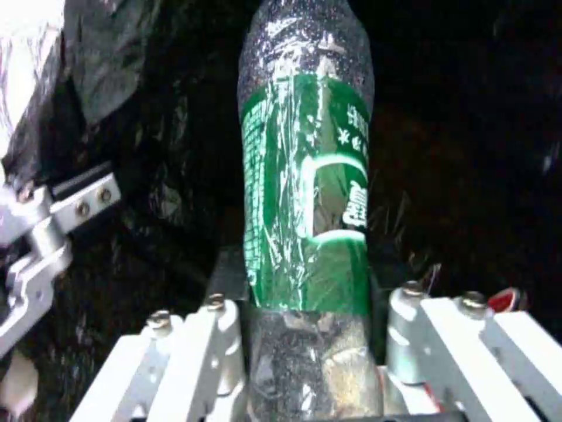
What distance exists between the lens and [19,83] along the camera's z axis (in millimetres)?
371

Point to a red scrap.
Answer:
(504,299)

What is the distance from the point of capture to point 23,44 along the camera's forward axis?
1.199 ft

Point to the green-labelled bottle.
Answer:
(308, 200)
